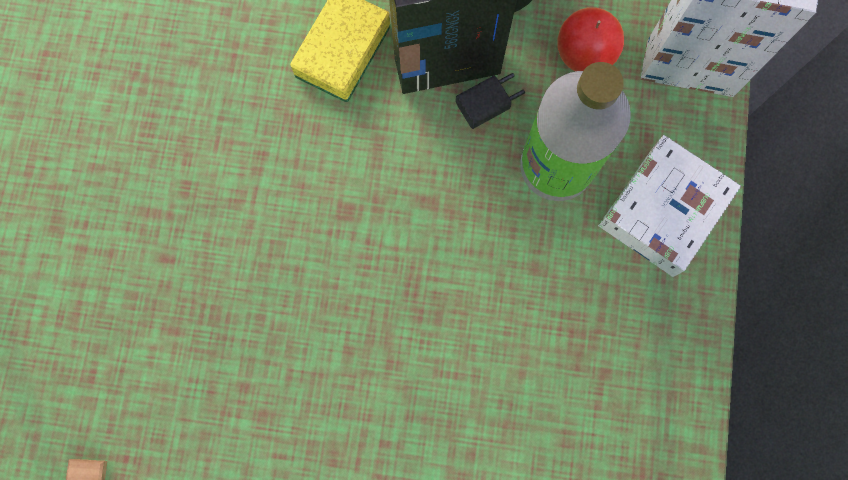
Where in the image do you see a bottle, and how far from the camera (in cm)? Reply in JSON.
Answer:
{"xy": [575, 131], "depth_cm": 58.7}

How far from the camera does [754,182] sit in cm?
164.9

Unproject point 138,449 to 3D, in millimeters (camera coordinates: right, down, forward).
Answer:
(-246, 181, 689)

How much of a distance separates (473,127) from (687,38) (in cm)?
19.9

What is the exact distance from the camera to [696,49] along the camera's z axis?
0.680 metres

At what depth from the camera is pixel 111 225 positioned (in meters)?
0.730

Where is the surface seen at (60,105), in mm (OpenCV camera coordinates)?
(-343, -127, 754)

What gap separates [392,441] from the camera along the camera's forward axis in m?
0.690

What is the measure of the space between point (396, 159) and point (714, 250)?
0.301 m

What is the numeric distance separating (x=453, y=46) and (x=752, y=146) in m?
1.214

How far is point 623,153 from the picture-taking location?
74.2cm

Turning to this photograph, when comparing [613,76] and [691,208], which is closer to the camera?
[613,76]

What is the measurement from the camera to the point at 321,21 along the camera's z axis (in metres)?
0.740

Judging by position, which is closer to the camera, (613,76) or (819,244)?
(613,76)

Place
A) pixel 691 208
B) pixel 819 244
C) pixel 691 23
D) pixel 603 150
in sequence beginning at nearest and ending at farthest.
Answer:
pixel 603 150, pixel 691 23, pixel 691 208, pixel 819 244

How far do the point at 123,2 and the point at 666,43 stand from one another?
511 millimetres

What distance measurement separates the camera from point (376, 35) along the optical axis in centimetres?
73.9

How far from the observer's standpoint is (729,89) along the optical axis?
0.739 m

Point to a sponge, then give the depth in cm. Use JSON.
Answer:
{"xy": [341, 46], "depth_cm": 73.5}
